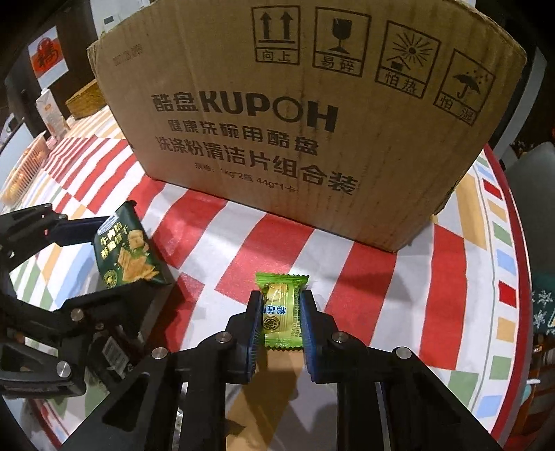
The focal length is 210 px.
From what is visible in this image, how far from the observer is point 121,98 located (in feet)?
0.293

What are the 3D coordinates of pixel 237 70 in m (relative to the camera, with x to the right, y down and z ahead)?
(-0.017, -0.066, 0.064)

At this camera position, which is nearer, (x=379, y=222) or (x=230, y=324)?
(x=230, y=324)

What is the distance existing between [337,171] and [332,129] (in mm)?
23

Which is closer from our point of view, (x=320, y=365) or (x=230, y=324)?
(x=320, y=365)

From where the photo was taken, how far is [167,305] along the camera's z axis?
0.127m

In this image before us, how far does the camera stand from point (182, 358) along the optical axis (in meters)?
0.067

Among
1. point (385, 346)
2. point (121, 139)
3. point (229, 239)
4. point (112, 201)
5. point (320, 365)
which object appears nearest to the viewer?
point (320, 365)

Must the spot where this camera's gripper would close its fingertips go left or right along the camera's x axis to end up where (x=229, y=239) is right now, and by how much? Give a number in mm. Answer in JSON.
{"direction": "left", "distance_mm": 37}

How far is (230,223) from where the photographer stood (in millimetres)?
155

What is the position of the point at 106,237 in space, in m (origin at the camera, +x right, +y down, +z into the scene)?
(-0.121, -0.001, 0.113)

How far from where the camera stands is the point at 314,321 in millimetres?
89

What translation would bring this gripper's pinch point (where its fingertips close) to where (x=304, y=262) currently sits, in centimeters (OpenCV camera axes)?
(1.4, -2.1, 1.1)

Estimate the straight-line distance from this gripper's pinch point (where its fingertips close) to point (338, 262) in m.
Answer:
0.044

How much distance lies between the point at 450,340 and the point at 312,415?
11.0 centimetres

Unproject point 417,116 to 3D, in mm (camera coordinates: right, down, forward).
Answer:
(47, -42, 54)

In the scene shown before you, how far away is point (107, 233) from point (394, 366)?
17.9cm

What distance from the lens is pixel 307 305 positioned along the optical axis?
0.336ft

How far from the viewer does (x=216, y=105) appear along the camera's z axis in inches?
3.27

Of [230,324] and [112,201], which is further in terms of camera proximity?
[112,201]

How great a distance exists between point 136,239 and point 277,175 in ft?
0.310

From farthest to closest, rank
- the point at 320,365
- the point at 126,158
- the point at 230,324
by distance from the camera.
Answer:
the point at 126,158, the point at 230,324, the point at 320,365

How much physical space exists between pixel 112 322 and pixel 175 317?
2.05 inches

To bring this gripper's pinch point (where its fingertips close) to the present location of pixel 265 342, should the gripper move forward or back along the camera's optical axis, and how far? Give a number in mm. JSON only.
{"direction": "back", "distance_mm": 19}

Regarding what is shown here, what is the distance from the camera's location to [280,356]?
11.2 centimetres

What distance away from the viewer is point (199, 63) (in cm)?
6.3
